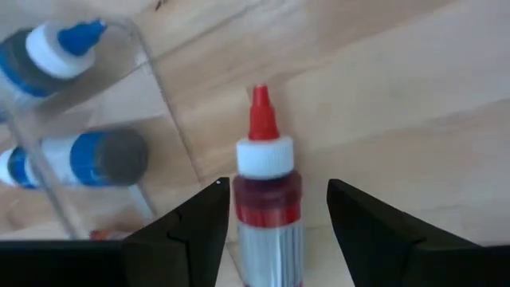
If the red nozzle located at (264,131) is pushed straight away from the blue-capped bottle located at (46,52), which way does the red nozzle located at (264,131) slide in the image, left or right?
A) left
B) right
B) right
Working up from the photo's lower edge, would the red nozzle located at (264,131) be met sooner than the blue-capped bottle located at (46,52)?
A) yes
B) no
A) yes
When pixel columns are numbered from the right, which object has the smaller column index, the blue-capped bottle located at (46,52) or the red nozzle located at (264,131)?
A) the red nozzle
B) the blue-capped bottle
A) the red nozzle
